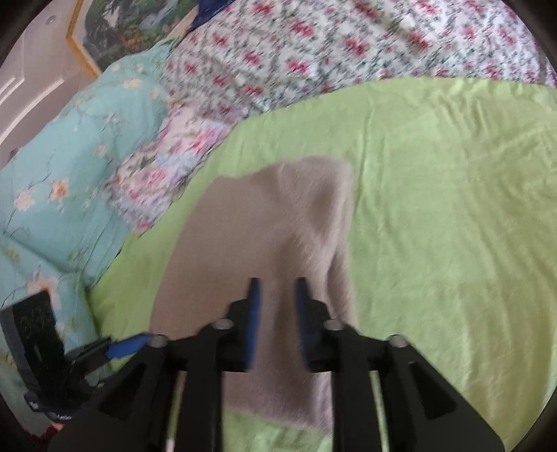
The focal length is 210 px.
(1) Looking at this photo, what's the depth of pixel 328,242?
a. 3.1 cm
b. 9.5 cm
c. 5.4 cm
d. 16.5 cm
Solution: d
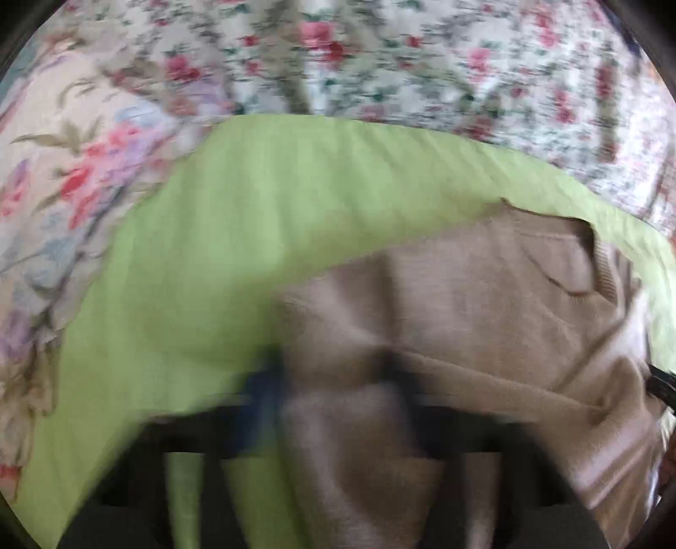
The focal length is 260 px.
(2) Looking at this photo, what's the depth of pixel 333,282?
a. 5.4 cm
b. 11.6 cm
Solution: b
